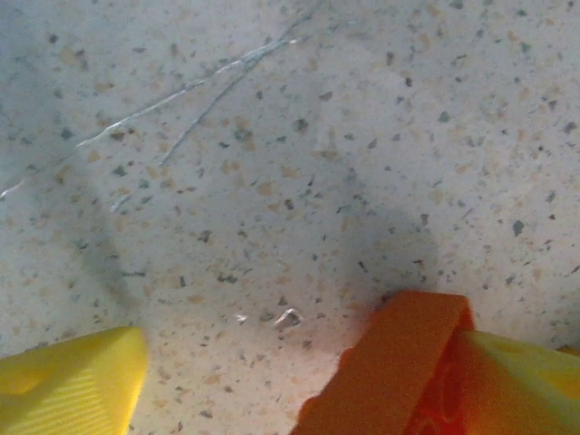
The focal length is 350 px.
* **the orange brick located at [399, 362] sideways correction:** right by 23 mm
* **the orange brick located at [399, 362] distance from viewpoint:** 76 mm
